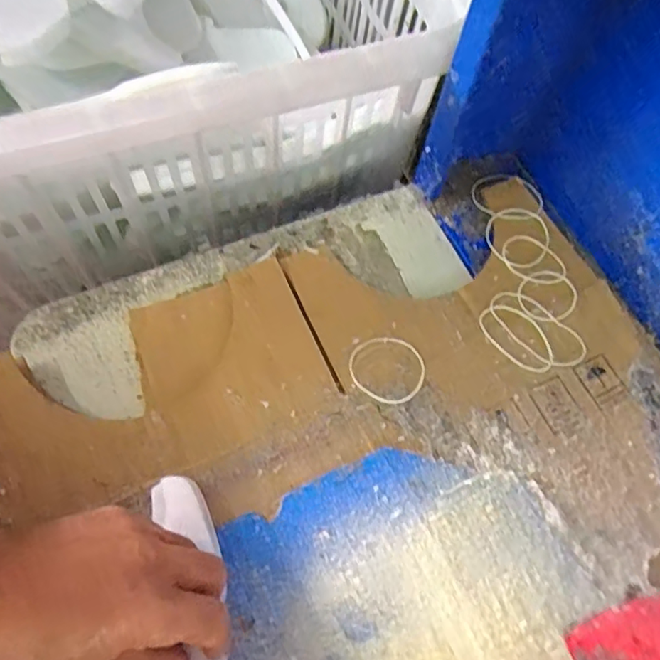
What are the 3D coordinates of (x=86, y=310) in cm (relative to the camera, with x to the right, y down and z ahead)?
(-19.1, -1.5, 44.2)

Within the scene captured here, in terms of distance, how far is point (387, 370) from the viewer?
42.8cm

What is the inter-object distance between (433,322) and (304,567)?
0.676 ft

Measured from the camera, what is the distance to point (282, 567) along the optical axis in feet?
1.195

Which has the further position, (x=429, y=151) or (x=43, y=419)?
(x=429, y=151)

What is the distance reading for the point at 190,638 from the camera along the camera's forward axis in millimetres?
279

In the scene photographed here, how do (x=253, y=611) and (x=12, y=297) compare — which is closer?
(x=253, y=611)

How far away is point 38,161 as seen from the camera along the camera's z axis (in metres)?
0.365

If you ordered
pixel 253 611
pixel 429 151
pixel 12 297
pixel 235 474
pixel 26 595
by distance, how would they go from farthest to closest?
pixel 12 297 → pixel 429 151 → pixel 235 474 → pixel 253 611 → pixel 26 595

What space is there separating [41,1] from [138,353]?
15.25 inches

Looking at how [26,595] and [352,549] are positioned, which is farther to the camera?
[352,549]

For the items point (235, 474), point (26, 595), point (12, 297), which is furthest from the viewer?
point (12, 297)

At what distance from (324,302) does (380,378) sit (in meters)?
0.075

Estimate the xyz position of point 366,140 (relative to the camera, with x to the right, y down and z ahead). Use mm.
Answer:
(35, -179, 532)

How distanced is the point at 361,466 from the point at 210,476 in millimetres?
104

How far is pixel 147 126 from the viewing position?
0.375m

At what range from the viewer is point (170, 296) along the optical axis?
45.4 cm

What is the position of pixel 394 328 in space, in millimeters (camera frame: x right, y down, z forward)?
(51, -1, 445)

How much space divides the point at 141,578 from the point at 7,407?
182 mm

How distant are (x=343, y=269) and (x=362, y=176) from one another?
16.6 centimetres

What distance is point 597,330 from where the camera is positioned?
0.452 meters

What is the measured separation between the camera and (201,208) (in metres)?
0.530

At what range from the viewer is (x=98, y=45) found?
0.509 metres
